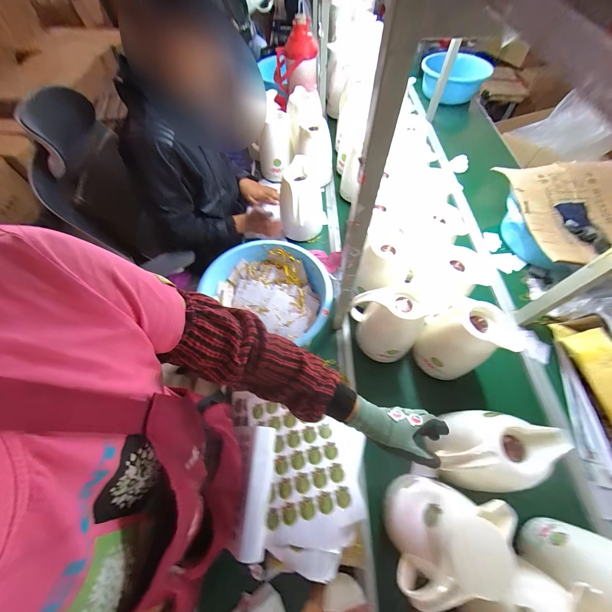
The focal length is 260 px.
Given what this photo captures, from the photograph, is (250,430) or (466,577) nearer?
(466,577)

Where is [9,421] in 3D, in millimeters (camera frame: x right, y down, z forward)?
(-176, 69, 154)

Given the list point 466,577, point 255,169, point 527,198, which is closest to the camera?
point 466,577

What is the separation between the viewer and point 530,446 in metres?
0.466

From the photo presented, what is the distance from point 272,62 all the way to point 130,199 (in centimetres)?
99.5

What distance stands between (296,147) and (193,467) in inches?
43.03

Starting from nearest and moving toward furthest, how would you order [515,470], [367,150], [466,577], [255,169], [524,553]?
[367,150], [466,577], [515,470], [524,553], [255,169]

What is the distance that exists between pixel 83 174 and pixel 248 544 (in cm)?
135.5

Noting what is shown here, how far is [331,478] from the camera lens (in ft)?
1.796

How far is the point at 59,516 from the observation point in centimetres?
17.0

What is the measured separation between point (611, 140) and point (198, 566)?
217.1cm

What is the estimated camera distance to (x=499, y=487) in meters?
0.479

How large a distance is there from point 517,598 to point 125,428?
2.019 ft

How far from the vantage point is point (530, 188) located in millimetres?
809

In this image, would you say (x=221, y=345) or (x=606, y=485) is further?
(x=606, y=485)

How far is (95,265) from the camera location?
219 millimetres

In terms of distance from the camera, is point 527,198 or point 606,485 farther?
point 527,198

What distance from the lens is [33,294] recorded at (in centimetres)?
18.0

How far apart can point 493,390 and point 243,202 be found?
1127mm

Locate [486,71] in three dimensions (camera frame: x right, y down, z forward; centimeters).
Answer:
(82.5, -107.3, 118.6)

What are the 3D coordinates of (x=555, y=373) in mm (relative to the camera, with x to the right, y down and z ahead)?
(715, 193, 744)

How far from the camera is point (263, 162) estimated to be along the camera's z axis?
1187 millimetres

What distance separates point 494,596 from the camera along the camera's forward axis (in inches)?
13.90
